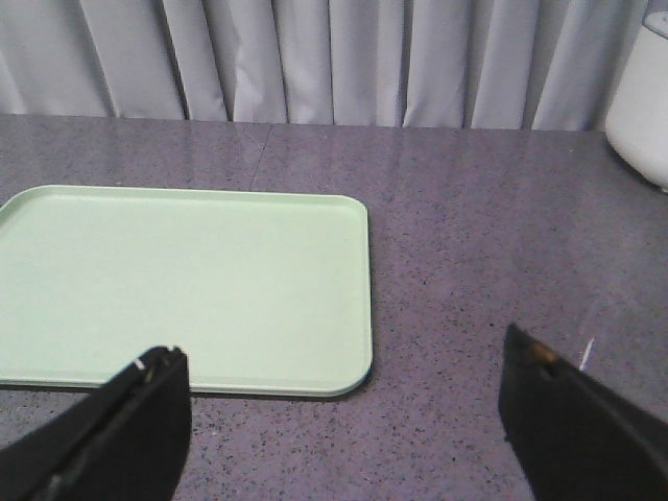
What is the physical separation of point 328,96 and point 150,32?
0.812ft

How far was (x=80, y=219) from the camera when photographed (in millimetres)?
529

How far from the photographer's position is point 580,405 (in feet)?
0.273

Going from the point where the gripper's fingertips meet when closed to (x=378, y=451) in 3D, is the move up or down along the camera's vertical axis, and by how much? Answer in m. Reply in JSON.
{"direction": "down", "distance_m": 0.103}

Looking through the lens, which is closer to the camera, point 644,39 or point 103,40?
point 644,39

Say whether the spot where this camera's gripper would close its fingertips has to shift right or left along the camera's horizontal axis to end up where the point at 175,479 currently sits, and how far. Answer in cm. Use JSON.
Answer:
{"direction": "left", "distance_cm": 3.6}

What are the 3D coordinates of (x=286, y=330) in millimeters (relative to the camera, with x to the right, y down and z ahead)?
(-35, 73, 408)

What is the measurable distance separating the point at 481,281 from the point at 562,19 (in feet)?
1.304

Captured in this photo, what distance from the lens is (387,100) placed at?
0.725 m

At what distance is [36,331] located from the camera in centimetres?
40.3

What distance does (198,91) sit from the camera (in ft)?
2.390

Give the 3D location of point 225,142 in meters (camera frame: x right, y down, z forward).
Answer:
(-0.141, -0.129, 0.695)

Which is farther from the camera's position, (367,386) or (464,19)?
(464,19)

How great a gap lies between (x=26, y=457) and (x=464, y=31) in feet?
2.279

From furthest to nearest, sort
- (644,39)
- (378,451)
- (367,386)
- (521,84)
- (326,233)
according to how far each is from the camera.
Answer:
(521,84) > (644,39) > (326,233) > (367,386) > (378,451)

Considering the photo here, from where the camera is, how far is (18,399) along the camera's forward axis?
356mm

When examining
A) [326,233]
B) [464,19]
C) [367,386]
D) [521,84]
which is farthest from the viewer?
[521,84]

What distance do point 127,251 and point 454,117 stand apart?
1.581ft

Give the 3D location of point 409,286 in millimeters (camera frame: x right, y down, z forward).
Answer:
(70, 43, 457)

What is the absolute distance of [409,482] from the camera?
1.020 ft

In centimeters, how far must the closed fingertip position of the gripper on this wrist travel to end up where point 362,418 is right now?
24.7

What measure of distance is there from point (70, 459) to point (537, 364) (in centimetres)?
7.9

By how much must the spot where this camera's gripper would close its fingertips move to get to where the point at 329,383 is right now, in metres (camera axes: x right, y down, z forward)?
(-0.004, 0.071, 0.248)

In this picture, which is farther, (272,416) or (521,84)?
(521,84)

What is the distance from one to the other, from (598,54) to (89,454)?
76.5cm

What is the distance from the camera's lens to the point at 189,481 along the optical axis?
1.016 ft

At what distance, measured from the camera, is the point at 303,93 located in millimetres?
726
